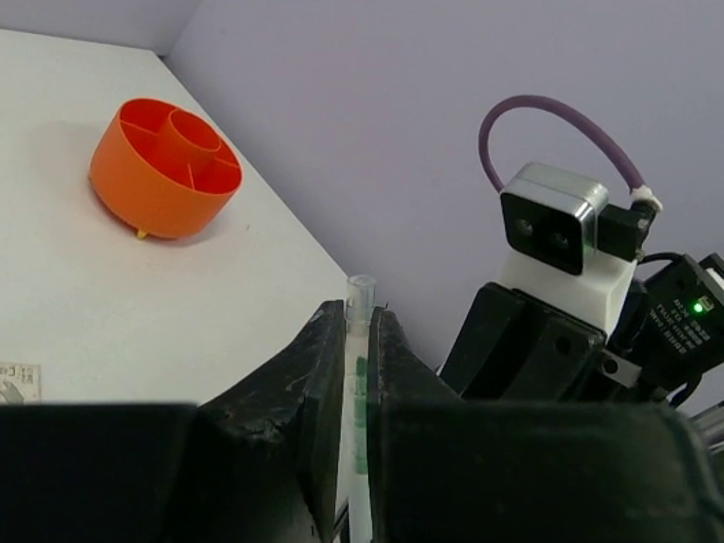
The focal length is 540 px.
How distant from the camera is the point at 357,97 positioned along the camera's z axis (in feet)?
2.66

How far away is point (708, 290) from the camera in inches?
10.13

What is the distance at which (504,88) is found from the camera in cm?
72.8

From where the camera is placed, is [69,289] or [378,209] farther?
[378,209]

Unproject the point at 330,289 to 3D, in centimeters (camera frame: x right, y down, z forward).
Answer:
(-4.6, 2.6, 79.7)

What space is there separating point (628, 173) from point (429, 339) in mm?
650

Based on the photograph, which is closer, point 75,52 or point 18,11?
point 18,11

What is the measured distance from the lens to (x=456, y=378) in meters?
0.24

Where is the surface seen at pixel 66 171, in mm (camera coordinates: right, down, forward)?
(-321, -109, 588)

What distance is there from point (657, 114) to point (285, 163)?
21.70 inches

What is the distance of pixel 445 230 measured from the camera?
2.668 feet

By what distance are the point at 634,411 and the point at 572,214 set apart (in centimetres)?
19.8

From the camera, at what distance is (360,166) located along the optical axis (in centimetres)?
83.9

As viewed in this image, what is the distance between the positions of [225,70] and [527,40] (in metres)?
0.48

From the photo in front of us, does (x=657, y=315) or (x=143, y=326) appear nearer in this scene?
(x=657, y=315)

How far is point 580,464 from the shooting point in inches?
1.24

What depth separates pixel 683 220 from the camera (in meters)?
0.68

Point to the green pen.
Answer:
[359,296]
